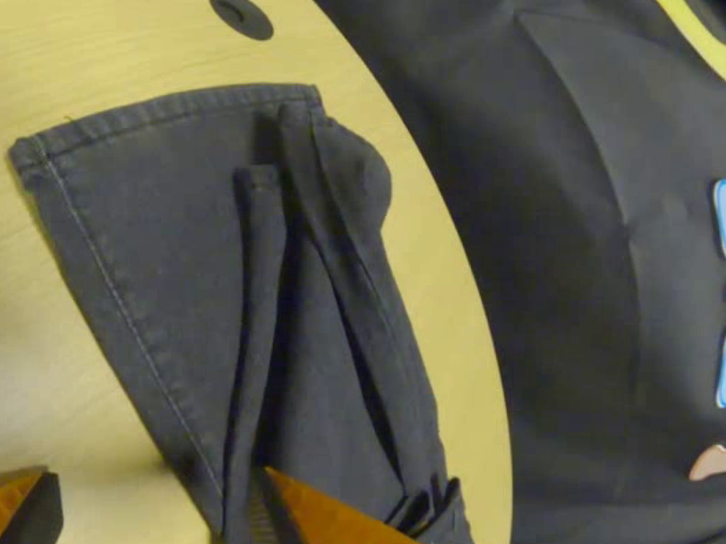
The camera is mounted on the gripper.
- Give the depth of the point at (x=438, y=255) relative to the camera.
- 442 millimetres
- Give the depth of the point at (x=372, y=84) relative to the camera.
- 422 millimetres
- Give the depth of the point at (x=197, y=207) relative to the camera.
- 192 millimetres
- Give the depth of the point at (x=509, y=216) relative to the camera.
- 581 millimetres
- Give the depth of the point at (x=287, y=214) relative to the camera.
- 225 millimetres
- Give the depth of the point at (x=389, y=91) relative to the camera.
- 570 millimetres
